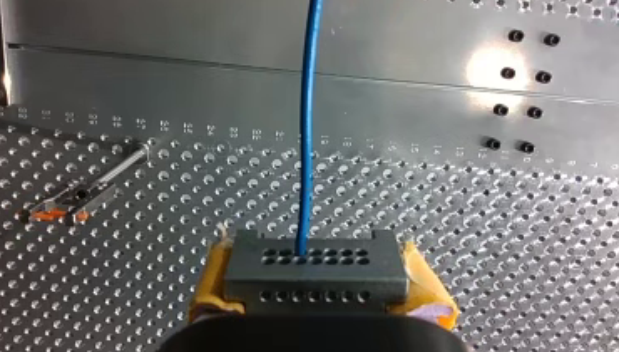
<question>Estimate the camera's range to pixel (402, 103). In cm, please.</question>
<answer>That's 43.4 cm.</answer>
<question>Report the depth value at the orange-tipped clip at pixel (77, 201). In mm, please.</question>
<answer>318 mm.</answer>
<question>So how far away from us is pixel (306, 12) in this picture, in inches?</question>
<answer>It's roughly 16.2 in from the lens.</answer>
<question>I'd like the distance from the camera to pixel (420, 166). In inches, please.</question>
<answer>Roughly 17.8 in.</answer>
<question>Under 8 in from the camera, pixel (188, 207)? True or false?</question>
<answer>false</answer>
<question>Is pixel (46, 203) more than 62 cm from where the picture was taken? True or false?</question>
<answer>false</answer>
